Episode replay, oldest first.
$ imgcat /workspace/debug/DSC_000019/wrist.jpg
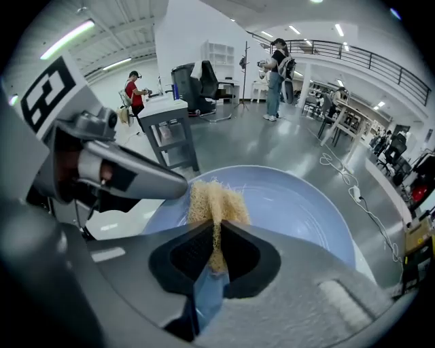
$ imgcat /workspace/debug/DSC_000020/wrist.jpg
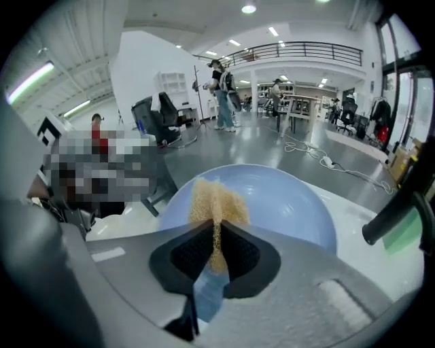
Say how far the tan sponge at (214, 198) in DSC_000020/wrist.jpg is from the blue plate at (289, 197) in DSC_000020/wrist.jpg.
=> Approx. 15 centimeters
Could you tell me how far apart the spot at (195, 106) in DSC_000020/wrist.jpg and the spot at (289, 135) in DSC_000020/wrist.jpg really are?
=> Approx. 289 centimeters
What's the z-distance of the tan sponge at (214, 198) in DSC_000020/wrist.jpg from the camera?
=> Approx. 11 centimeters
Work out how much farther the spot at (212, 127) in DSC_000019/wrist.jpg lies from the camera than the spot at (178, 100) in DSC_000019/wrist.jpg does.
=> Approx. 71 centimeters
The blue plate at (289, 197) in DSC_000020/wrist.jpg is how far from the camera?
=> Approx. 16 centimeters
